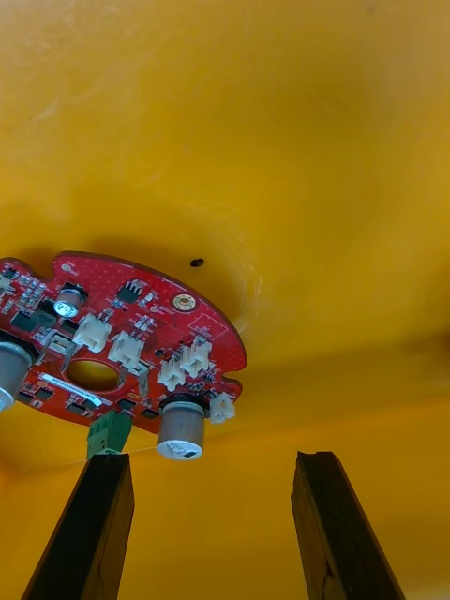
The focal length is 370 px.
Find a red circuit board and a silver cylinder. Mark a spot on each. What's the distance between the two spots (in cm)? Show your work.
Red circuit board: pixel (155, 317), depth ~ 10.5 cm
Silver cylinder: pixel (182, 429), depth ~ 12.4 cm
Gap in the image plane ~ 4.0 cm
Depth gap = 12.4 - 10.5 = 1.9 cm
Straight-line distance = sqrt(gap in the image plane**2 + depth gap**2) = sqrt(4.0**2 + 1.9**2) = 4.4 cm
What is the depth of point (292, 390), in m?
0.15
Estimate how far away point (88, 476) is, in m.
0.09
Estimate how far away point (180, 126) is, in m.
0.09
